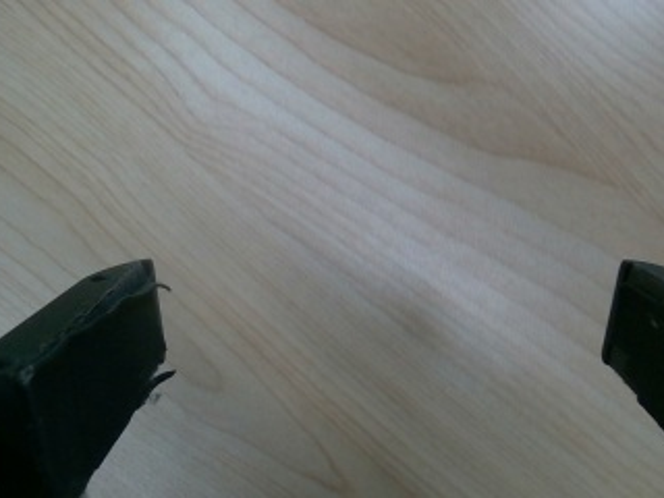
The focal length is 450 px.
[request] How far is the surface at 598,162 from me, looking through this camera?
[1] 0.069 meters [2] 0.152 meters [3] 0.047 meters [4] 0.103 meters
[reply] 2
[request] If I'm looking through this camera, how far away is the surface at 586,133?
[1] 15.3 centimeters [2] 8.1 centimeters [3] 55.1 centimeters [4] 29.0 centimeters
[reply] 1
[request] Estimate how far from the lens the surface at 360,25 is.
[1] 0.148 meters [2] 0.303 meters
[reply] 1
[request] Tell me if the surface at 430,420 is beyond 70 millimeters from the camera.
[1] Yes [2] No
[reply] 1
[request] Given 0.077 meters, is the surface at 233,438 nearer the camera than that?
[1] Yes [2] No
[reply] 2
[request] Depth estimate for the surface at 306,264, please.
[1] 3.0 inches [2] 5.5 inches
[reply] 2
